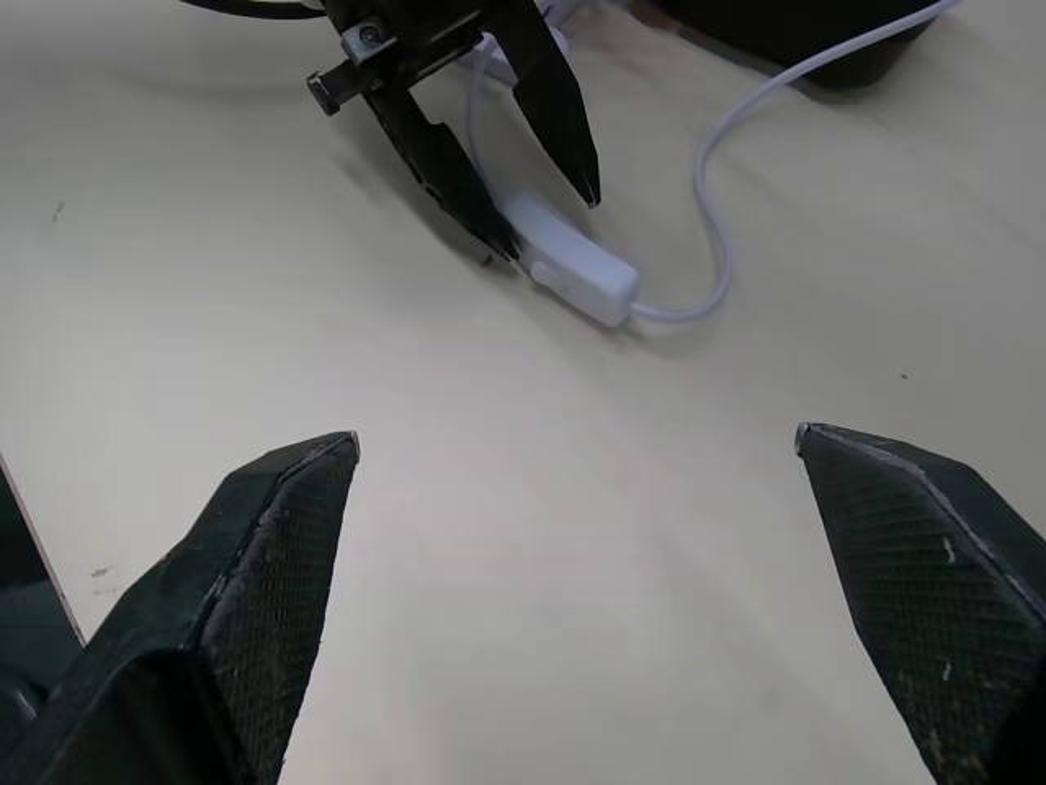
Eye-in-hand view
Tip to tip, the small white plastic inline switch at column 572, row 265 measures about fifty-seven millimetres.
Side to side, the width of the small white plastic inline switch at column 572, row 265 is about twenty-two millimetres.
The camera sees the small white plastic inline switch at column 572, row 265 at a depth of two hundred twenty-seven millimetres.
